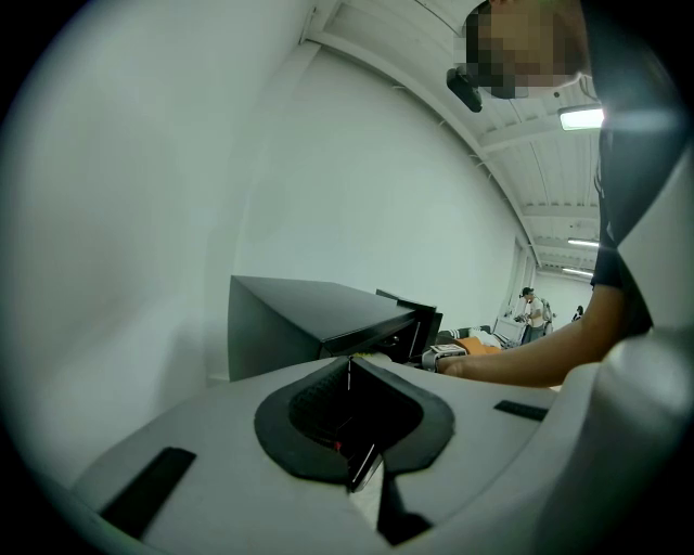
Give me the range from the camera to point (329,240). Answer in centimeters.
89.1
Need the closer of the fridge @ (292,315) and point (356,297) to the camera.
fridge @ (292,315)
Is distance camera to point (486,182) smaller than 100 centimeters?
no
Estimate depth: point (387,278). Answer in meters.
1.099
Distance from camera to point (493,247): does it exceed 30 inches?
yes
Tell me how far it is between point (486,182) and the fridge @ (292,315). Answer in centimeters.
264.5
